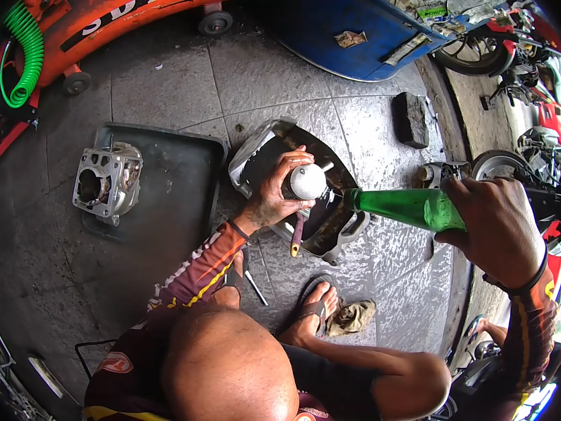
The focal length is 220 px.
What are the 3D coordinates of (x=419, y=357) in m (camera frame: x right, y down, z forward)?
(0.219, 0.230, 0.226)

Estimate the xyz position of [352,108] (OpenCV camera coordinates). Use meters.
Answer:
(0.207, -0.292, 0.546)

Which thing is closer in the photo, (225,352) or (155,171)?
(225,352)

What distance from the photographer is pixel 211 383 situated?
0.089 m

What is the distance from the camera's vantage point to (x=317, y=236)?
526 mm

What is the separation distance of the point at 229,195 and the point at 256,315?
1.062 feet

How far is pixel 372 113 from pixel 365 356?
61.9 centimetres

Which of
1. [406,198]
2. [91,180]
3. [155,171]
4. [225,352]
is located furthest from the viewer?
[155,171]

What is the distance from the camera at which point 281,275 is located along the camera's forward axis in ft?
1.755

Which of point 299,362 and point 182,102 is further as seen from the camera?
point 182,102

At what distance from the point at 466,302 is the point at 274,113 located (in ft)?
4.736

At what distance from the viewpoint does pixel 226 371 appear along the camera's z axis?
0.319 feet

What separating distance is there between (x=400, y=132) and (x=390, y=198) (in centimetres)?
46.8

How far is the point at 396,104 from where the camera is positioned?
1.862 feet

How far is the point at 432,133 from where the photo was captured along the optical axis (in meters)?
0.628

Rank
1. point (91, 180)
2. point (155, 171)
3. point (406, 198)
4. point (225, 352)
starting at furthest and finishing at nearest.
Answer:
point (155, 171), point (91, 180), point (406, 198), point (225, 352)

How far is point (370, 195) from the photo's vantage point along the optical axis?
25.9cm

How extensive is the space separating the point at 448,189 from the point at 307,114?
429 millimetres

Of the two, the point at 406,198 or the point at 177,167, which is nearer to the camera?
the point at 406,198

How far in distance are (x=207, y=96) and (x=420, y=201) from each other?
1.645 feet

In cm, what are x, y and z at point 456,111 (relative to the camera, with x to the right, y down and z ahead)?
(88.6, -49.0, 72.2)

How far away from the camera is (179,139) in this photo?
1.463 ft

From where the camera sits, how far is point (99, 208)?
0.298 meters
